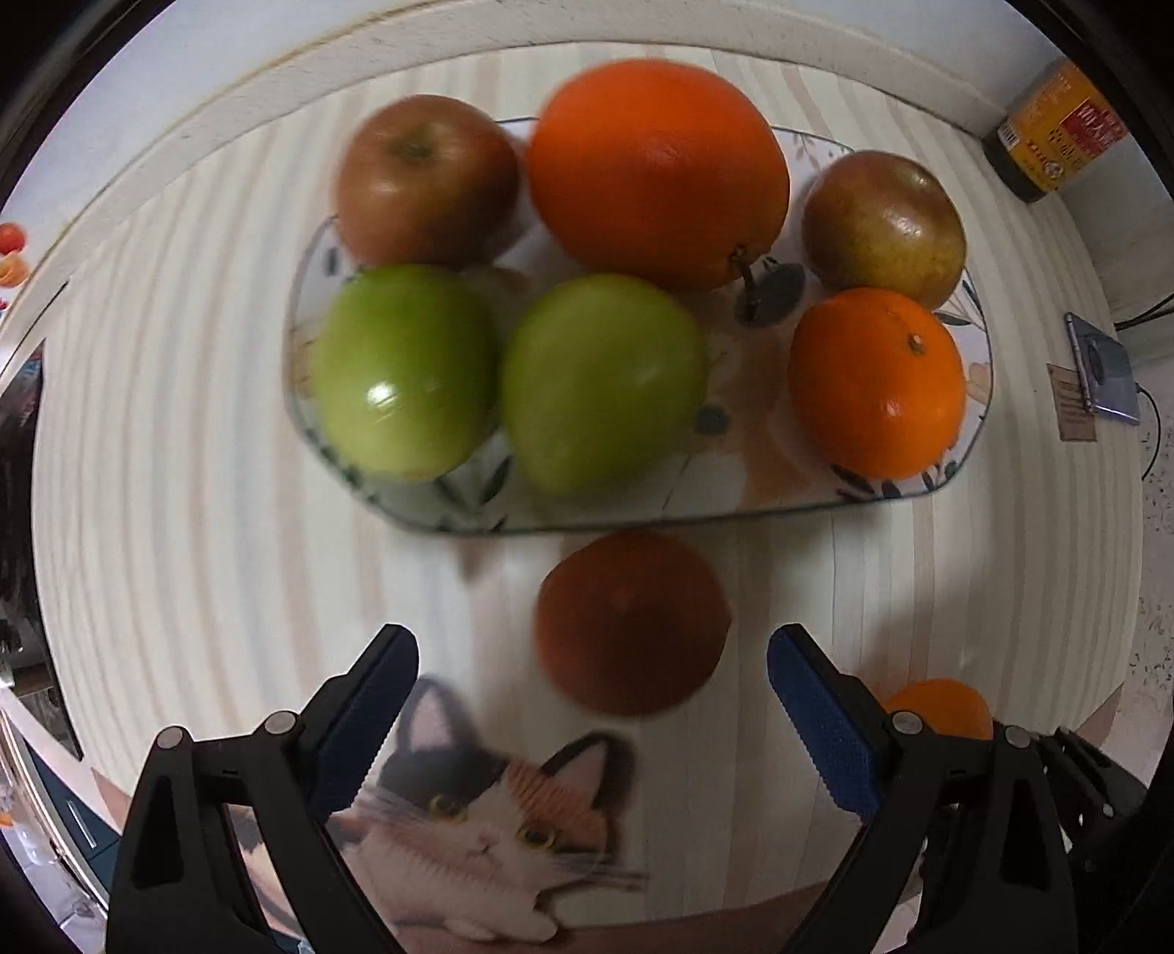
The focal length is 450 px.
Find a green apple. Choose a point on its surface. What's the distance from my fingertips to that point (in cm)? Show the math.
Where the fingertips would meet: at (588, 615), depth ≈ 13.1 cm
Green apple: at (605, 365), depth ≈ 9.4 cm
Ahead = object depth - fingertip depth = 9.4 - 13.1 = -3.7 cm
Right of the fingertips ≈ 0.4 cm
Down from the fingertips ≈ -6.3 cm
Total distance = √(ahead² + right² + down²) = √((-3.7)² + 0.4² + (-6.3)²) = 7.3 cm
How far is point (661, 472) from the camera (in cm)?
13.5
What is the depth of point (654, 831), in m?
0.147
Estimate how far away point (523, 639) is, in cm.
14.9
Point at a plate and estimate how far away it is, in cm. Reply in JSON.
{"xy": [743, 461], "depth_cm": 13.7}
